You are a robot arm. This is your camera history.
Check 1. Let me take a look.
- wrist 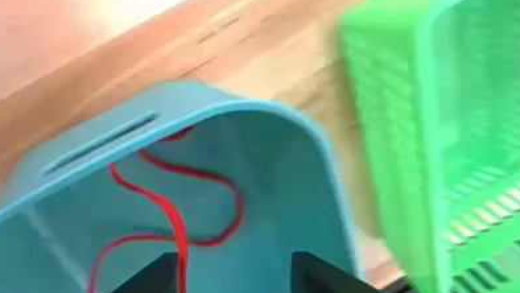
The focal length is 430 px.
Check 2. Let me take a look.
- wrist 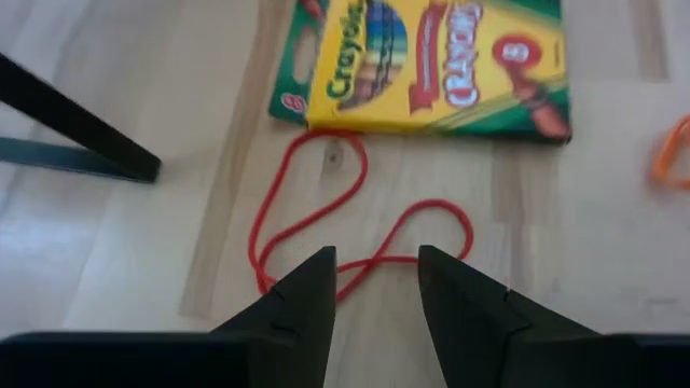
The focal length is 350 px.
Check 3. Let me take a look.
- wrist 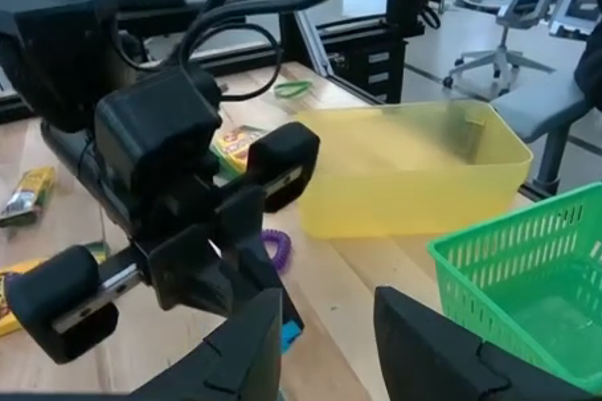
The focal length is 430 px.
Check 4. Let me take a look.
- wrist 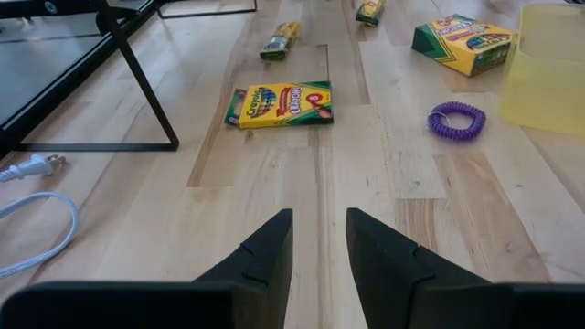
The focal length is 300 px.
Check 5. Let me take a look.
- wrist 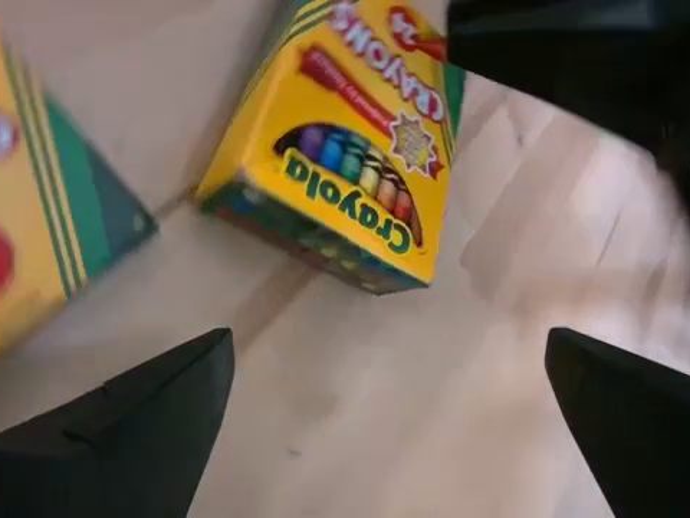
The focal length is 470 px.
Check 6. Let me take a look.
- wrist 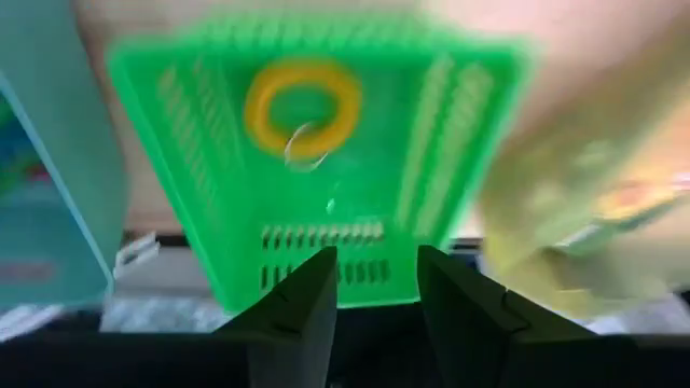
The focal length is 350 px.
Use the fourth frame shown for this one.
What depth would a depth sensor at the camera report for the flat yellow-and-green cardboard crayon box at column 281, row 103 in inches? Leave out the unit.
12.7

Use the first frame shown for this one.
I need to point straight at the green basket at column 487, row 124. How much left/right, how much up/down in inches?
5.1 right, then 0.6 up

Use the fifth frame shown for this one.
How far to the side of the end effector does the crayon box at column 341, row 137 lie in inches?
0.5 left

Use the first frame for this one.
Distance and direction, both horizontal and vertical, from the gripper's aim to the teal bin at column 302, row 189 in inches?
0.9 right, then 0.3 up

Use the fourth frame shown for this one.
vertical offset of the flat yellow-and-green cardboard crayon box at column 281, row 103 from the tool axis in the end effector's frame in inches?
0.4 up

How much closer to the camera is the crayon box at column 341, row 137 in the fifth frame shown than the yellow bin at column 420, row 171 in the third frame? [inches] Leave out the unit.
7.0

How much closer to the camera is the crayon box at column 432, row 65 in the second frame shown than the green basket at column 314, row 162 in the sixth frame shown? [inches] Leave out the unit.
1.9

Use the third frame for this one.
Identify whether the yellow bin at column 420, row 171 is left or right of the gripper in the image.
right

